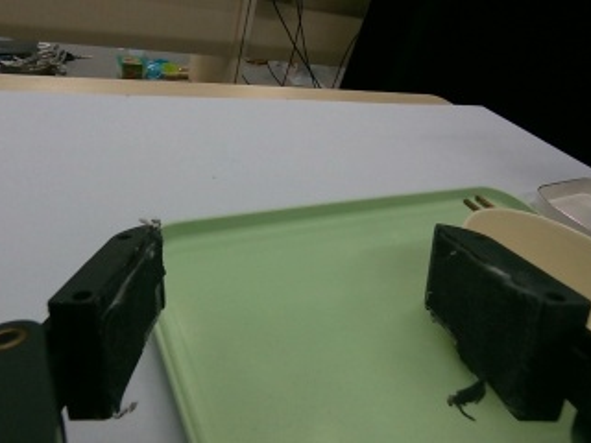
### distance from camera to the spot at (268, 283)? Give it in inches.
9.9 in

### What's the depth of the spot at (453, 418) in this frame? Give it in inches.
8.3 in

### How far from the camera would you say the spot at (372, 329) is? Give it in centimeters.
24.4 cm

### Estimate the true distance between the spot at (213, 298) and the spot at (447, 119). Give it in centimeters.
52.0 cm

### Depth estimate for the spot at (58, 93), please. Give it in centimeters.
37.9 cm

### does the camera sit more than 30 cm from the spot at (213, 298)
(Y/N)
N

